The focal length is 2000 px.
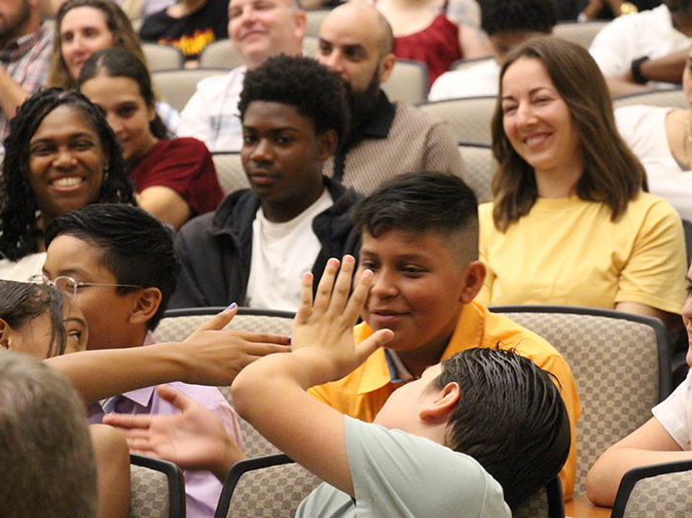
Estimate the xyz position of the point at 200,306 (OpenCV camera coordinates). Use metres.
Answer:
(-0.40, 0.13, 5.51)

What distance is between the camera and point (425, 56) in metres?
10.1

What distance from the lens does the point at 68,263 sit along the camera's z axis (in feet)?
13.2

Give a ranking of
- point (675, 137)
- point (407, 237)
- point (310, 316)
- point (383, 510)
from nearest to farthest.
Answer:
point (383, 510)
point (310, 316)
point (407, 237)
point (675, 137)

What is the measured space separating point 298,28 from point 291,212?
2.93 meters

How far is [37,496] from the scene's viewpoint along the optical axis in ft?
5.59

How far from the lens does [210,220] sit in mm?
5874

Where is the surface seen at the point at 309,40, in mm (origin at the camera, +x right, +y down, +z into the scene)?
(-183, -1083, 9900)

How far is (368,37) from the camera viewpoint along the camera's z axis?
7222 mm

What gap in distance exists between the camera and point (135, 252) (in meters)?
4.12

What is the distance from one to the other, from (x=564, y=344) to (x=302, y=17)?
14.3ft

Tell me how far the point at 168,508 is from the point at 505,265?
100 inches

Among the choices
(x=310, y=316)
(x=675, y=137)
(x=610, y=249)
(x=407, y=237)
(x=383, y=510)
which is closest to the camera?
(x=383, y=510)

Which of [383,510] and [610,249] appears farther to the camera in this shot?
[610,249]

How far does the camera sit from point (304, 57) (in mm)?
6329

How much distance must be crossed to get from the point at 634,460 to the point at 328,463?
3.28 ft

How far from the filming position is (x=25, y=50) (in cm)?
886

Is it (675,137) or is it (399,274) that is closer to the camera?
(399,274)

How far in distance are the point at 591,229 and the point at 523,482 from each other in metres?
2.64

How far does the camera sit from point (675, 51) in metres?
8.45

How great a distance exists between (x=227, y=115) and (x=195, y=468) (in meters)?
4.73

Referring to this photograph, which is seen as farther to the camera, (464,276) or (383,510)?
(464,276)

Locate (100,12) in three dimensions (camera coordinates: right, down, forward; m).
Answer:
(-0.98, -0.99, 8.02)
